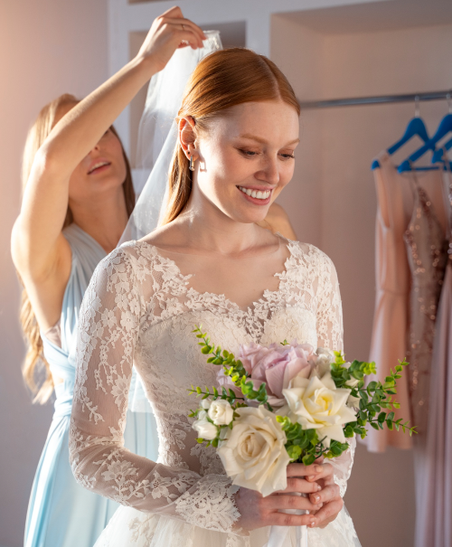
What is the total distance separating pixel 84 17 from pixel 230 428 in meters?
2.00

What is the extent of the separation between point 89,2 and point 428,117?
4.49ft

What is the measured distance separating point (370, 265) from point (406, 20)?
3.08 feet

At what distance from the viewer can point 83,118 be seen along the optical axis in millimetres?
1665

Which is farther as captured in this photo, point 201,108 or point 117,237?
point 117,237

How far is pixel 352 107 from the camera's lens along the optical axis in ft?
8.51

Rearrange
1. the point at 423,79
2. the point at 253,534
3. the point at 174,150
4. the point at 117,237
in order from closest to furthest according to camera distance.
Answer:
the point at 253,534, the point at 174,150, the point at 117,237, the point at 423,79

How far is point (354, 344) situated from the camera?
2664mm

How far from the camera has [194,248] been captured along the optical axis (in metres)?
1.37

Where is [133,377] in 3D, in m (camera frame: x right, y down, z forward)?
(-0.25, 0.28, 1.73)

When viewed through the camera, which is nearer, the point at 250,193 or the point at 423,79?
the point at 250,193

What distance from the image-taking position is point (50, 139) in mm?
1695

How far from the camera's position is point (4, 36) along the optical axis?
2.08m

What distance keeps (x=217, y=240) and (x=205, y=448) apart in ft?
1.42

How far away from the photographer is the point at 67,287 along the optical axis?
1.88 m

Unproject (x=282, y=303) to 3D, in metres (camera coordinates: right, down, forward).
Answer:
(0.12, 0.06, 1.35)

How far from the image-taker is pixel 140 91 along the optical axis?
2.53 m

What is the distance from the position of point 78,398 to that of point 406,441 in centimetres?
141

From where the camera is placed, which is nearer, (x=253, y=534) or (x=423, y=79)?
(x=253, y=534)

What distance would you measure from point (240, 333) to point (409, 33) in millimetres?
1727

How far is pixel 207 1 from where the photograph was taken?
229 centimetres

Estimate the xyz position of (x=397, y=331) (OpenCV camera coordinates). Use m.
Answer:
(0.60, 0.20, 2.25)

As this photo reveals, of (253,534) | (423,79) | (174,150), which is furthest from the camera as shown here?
(423,79)
